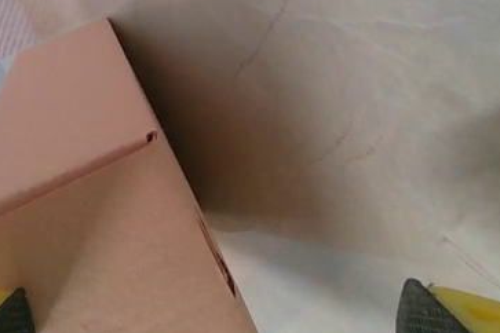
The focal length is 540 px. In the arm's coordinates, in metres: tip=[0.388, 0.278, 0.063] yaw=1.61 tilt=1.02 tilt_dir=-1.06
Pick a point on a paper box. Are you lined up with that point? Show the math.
Paper box: at (116, 289)
Where the gripper would land, going straight down: (412, 174)
Error right in the picture ≈ -0.015 m
Error up in the picture ≈ -0.001 m
Picture right, in the arm's axes = (cos(yaw), sin(yaw)) = (cos(1.61), sin(1.61)) = (-0.039, 0.999)
Picture up, in the arm's axes = (-sin(yaw), cos(yaw)) = (-0.999, -0.039)
Move = error right · picture right + error up · picture up = -0.015 · (-0.039, 0.999) + (-0.001) · (-0.999, -0.039) = (0.002, -0.015) m
Goal = tip + move = (0.388, 0.278) + (0.002, -0.015) = (0.390, 0.263) m
Distance to move = √(0.002² + (-0.015)²) = 0.015 m
Lined up (within 0.02 m)? 0.015 < 0.02, so yes
